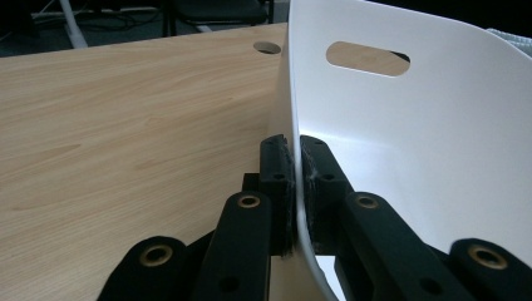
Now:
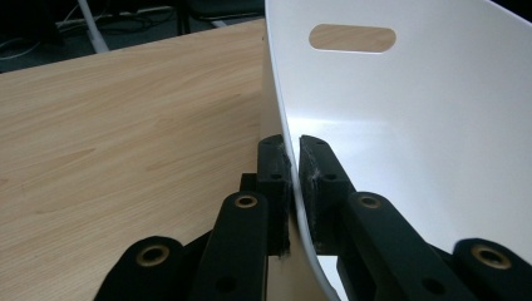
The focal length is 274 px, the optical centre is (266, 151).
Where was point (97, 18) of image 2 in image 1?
[76, 12]
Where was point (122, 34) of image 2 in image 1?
[103, 31]
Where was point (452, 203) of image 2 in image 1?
[434, 211]
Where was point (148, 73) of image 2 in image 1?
[138, 71]
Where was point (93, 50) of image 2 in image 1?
[70, 45]
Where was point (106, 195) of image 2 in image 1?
[92, 192]
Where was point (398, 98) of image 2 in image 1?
[386, 110]
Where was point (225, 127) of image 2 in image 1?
[217, 129]
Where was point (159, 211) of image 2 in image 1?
[150, 211]
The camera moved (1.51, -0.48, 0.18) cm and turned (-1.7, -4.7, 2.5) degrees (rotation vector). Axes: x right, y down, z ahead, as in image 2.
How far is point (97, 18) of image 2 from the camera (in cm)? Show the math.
Match in image 1: (76, 12)
Lens distortion: small
With the camera's turn undone = (76, 12) rotated by (1.7, 4.7, -2.5) degrees = (99, 17)
Shift in x = 99 - 97 = 2 px, too small to triangulate
Depth ≈ 177.3 cm
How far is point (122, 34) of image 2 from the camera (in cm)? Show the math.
Match in image 1: (103, 31)
Lens distortion: small
With the camera's turn undone = (103, 31) rotated by (1.7, 4.7, -2.5) degrees = (125, 33)
Shift in x = 125 - 122 = 3 px, too small to triangulate
Depth ≈ 171.2 cm
